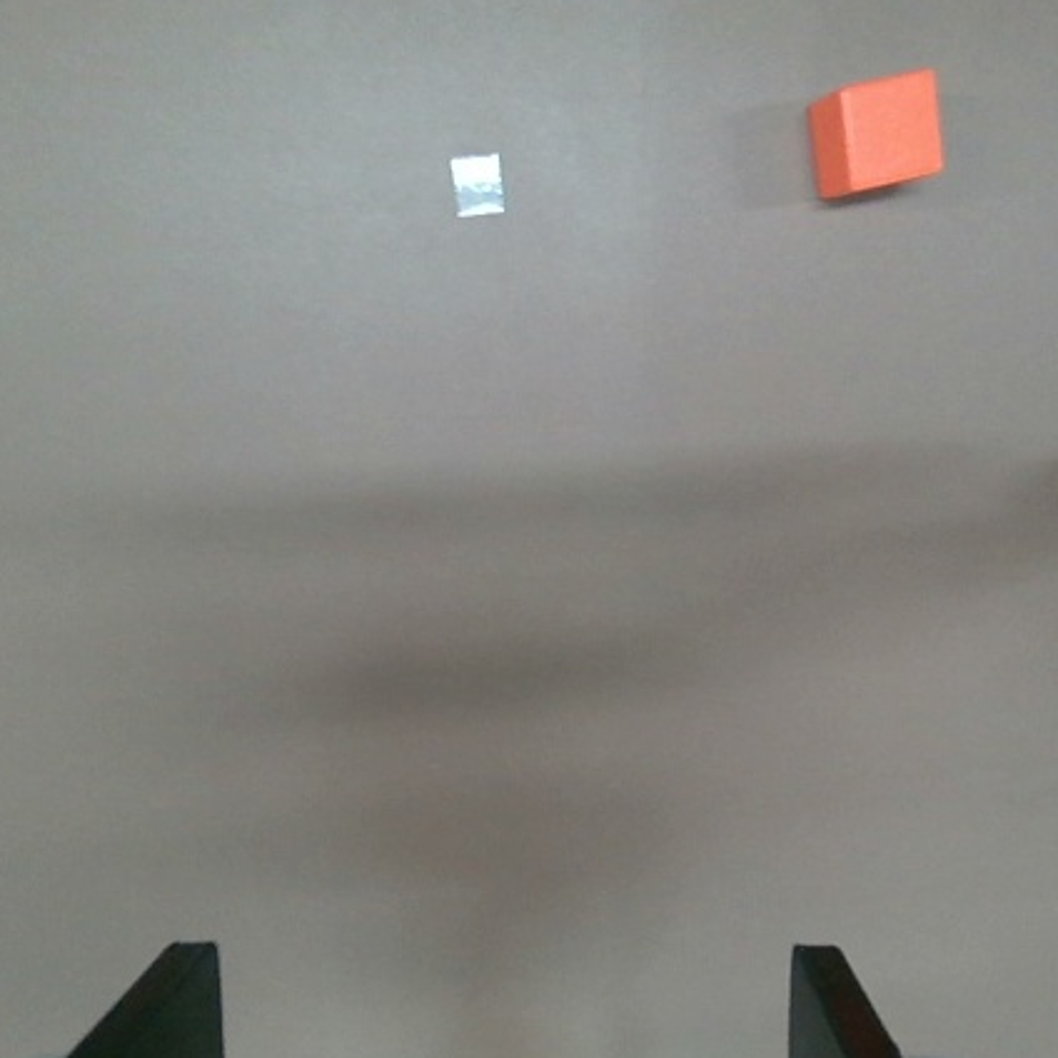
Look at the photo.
Need depth of the orange cube at pixel (874, 128) from the camera.
[A] 345 mm
[B] 485 mm
[C] 681 mm
=> B
Grasp planning: width of the orange cube at pixel (874, 128)?
[A] 33 mm
[B] 118 mm
[C] 223 mm
[D] 63 mm
=> D
